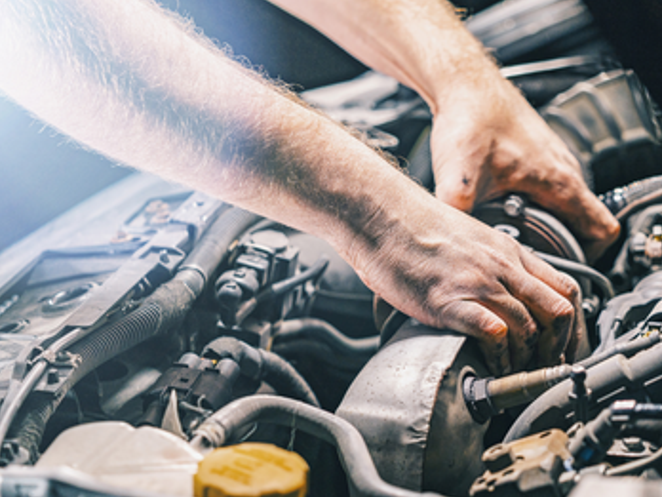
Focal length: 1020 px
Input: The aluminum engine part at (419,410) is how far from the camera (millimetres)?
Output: 707 mm
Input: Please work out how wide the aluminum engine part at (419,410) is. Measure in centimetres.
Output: 12.0 cm
